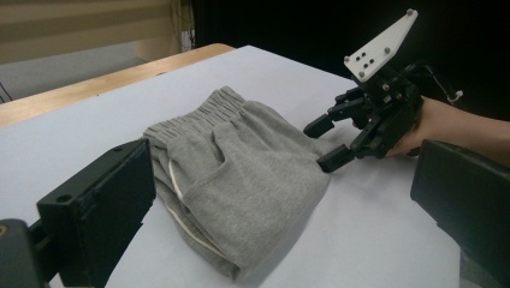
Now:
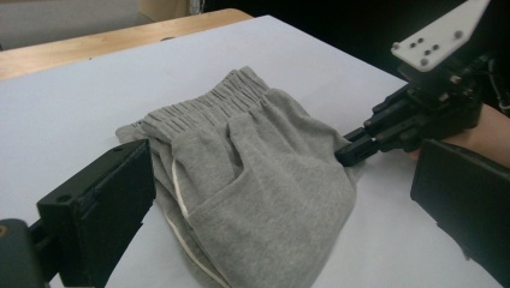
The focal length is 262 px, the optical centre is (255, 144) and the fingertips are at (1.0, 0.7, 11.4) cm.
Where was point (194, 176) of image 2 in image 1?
[185, 167]
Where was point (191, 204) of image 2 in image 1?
[185, 188]
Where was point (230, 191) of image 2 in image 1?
[214, 175]
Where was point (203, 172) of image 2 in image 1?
[193, 164]
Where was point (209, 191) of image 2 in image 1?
[198, 176]
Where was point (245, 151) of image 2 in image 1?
[228, 150]
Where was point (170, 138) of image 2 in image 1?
[165, 143]
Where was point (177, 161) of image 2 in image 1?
[172, 160]
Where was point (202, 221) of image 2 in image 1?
[193, 198]
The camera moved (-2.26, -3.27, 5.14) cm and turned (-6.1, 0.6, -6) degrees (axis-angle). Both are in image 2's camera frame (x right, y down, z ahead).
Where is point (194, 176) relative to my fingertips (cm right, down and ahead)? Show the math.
Same point in image 1: (185, 167)
Lens distortion: small
With the camera's turn undone = (185, 167) rotated by (6.1, -0.6, 6) degrees = (182, 132)
Parallax in y = 132 - 176 = -44 px
Pixels from centre = 132 - 144 = -12 px
Depth = (focal length × move down - pixels from centre × move ahead) / parallax = (262 × (-3.27) - (-12) × 5.14) / (-44) = (-856.74 - (-61.68)) / (-44) = -795.06 / (-44) = 18.1 cm
Right of the camera = (x - centre x) × depth / focal length = (194 - 255) × 18.1 / 262 = -4.2 cm
Down from the camera = (y - centre y) × depth / focal length = (176 - 144) × 18.1 / 262 = 2.2 cm
Offset = (right, down, depth) - fingertips = (-4.2, 2.2, 18.1) - (1.0, 0.7, 11.4) = (-5.2, 1.5, 6.7) cm
Between the fingers? no
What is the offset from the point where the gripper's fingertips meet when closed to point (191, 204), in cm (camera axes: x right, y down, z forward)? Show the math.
Same point in image 1: (185, 188)
Lens distortion: small
With the camera's turn undone = (185, 188) rotated by (6.1, -0.6, 6) degrees = (180, 152)
Parallax in y = 152 - 204 = -52 px
Pixels from centre = 152 - 144 = 8 px
Depth = (focal length × move down - pixels from centre × move ahead) / parallax = (262 × (-3.27) - 8 × 5.14) / (-52) = (-856.74 - 41.12) / (-52) = -897.86 / (-52) = 17.3 cm
Right of the camera = (x - centre x) × depth / focal length = (191 - 255) × 17.3 / 262 = -4.2 cm
Down from the camera = (y - centre y) × depth / focal length = (204 - 144) × 17.3 / 262 = 4.0 cm
Offset = (right, down, depth) - fingertips = (-4.2, 4.0, 17.3) - (1.0, 0.7, 11.4) = (-5.2, 3.3, 5.9) cm
Between the fingers? no
